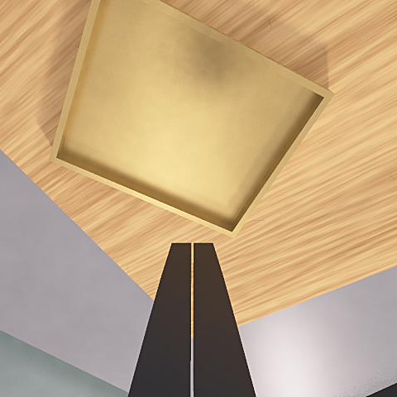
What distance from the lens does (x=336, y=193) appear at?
252 millimetres

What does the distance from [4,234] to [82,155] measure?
112 mm

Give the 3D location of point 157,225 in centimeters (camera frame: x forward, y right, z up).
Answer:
(27.2, -3.3, -2.2)

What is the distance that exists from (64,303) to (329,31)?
0.31m

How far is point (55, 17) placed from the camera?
196 millimetres

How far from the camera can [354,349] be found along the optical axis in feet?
1.13

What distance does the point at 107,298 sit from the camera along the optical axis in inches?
12.52

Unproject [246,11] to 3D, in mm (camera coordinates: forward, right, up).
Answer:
(192, 27, 106)

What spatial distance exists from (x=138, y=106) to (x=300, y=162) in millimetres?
118

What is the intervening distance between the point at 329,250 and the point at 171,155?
15.2 cm

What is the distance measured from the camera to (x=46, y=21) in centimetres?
19.7

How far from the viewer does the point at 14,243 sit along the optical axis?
0.29m

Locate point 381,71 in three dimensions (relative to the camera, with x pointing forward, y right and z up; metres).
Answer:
(0.208, 0.110, 0.077)

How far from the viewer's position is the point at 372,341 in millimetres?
336

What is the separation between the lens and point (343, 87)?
21.3 centimetres

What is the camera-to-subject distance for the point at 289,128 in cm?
22.4
